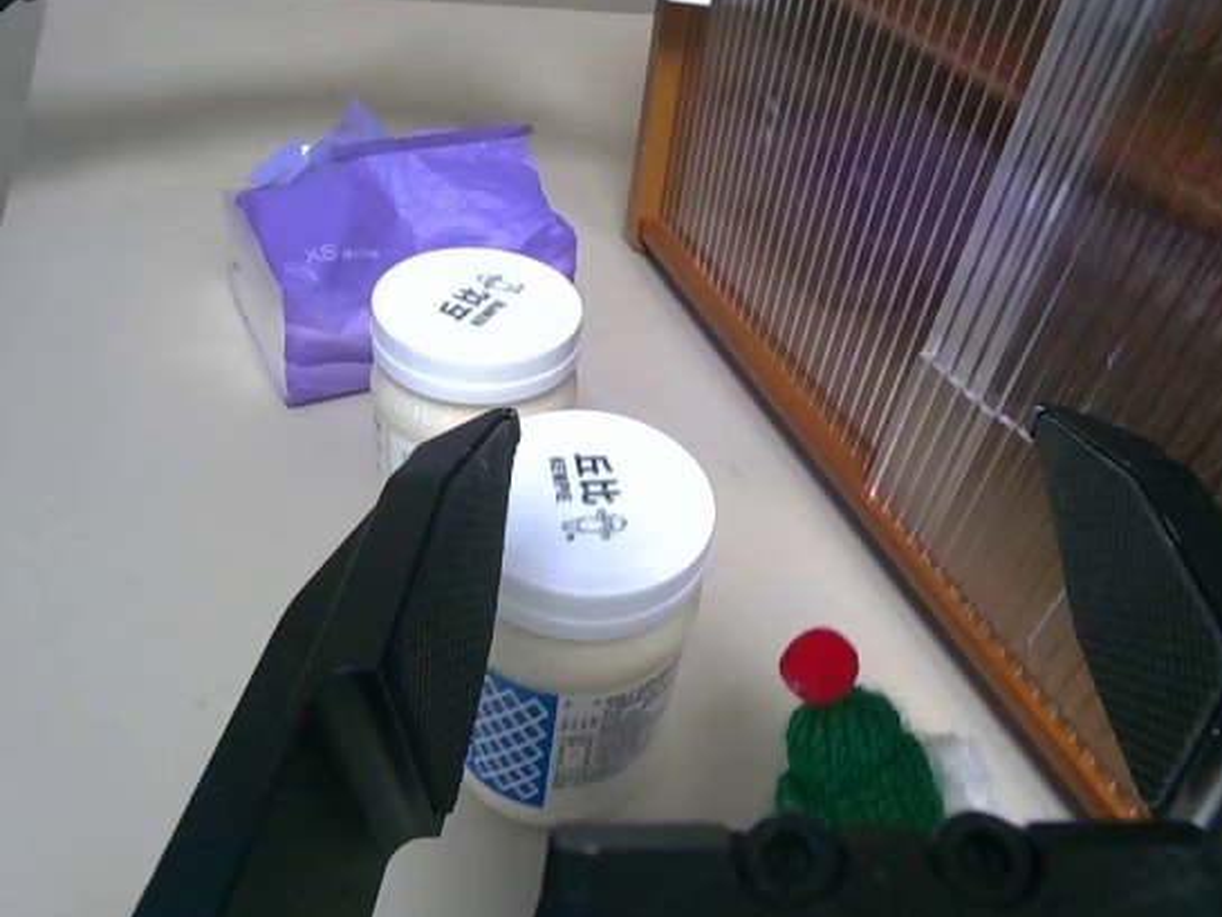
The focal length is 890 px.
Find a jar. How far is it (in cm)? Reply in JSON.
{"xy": [476, 330], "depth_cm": 22.0}
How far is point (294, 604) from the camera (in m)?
0.072
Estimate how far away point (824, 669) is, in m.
0.161
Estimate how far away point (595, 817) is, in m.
0.216
